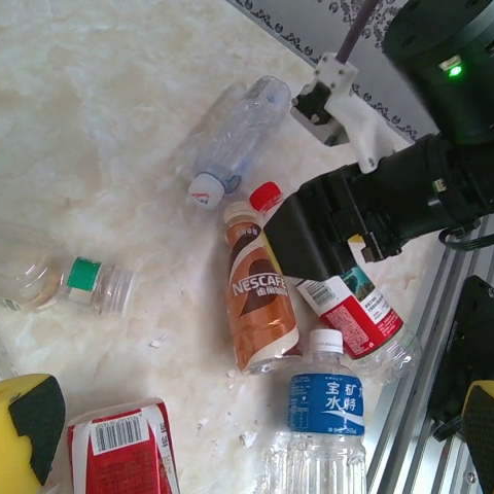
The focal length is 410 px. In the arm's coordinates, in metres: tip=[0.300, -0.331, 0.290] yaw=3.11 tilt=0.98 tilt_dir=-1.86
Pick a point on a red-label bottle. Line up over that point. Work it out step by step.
Red-label bottle: pixel (124, 453)
Where the gripper would land: (147, 435)
Offset right in the image ≈ -0.013 m
Offset up in the image ≈ -0.011 m
Image right, in the arm's axes = (cos(yaw), sin(yaw)) = (cos(3.11), sin(3.11)) = (-1.000, 0.032)
Image up, in the arm's axes = (-sin(yaw), cos(yaw)) = (-0.032, -1.000)
Move = offset right × image right + offset up × image up = -0.013 × (-1.000, 0.032) + (-0.011) × (-0.032, -1.000) = (0.013, 0.011) m
New position = tip + move = (0.300, -0.331) + (0.013, 0.011) = (0.313, -0.320) m
Distance to move = √(0.013² + 0.011²) = 0.017 m
Already lined up (within 0.02 m)? 0.017 < 0.02, so yes
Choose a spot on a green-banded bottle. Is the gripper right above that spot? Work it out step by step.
Green-banded bottle: pixel (51, 279)
Where the gripper would land: (147, 435)
Offset right in the image ≈ -0.089 m
Offset up in the image ≈ 0.121 m
Image right, in the arm's axes = (cos(yaw), sin(yaw)) = (cos(3.11), sin(3.11)) = (-1.000, 0.032)
Image up, in the arm's axes = (-sin(yaw), cos(yaw)) = (-0.032, -1.000)
Move = offset right × image right + offset up × image up = -0.089 × (-1.000, 0.032) + 0.121 × (-0.032, -1.000) = (0.085, -0.124) m
New position = tip + move = (0.300, -0.331) + (0.085, -0.124) = (0.385, -0.455) m
Distance to move = √(0.085² + (-0.124)²) = 0.150 m
Lined up (within 0.02 m)? 0.150 ≥ 0.02, so no
